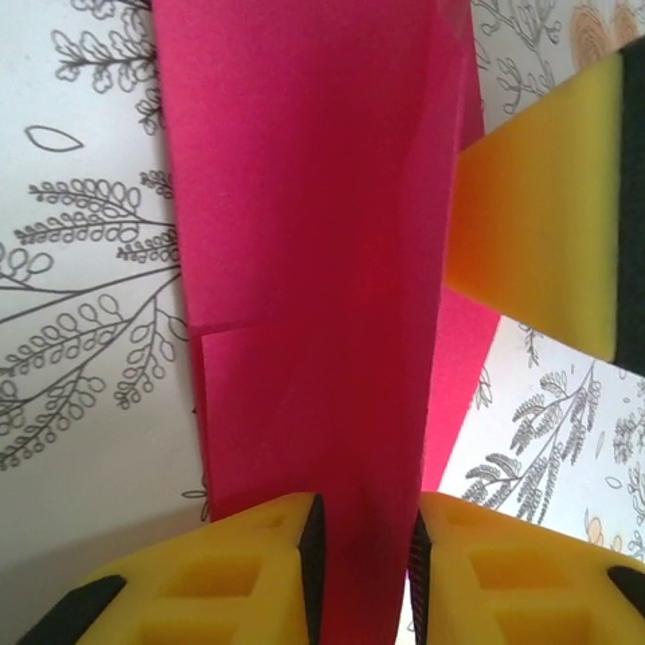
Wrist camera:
Is the pink paper at pixel (313,113) less than 20 centimeters away from the gripper tips or not?
Answer: yep
